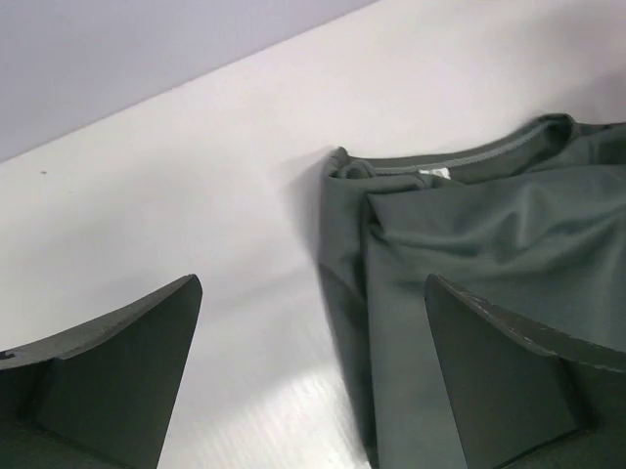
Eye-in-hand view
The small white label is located 14.1 centimetres from the end effector's fingertips.
